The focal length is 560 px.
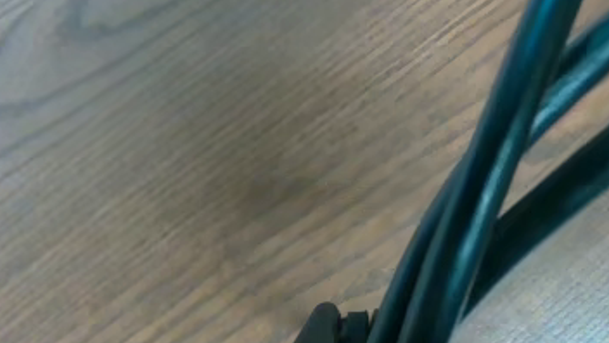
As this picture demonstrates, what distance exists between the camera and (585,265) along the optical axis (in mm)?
256

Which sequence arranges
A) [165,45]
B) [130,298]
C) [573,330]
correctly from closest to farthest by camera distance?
[573,330] → [130,298] → [165,45]

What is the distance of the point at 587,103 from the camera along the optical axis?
0.271m

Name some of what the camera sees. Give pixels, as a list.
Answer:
- black cables (538,122)

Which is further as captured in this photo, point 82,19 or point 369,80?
point 82,19

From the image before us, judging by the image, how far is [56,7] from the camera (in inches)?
14.57

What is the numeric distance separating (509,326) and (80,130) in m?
0.260

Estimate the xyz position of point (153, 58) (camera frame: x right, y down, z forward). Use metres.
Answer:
(-0.089, -0.068, 0.343)

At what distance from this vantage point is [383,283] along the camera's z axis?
27.9cm

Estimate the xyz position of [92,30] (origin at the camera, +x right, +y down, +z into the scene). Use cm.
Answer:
(-13.0, -8.8, 35.9)

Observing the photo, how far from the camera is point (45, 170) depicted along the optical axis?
0.344 m

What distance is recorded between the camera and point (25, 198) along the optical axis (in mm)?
343

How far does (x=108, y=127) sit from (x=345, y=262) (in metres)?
0.161

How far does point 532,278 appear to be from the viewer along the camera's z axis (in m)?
0.261

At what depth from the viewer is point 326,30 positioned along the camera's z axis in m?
0.318

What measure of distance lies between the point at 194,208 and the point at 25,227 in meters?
0.102

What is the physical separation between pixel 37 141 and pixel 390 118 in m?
0.210

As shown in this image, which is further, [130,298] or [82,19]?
[82,19]
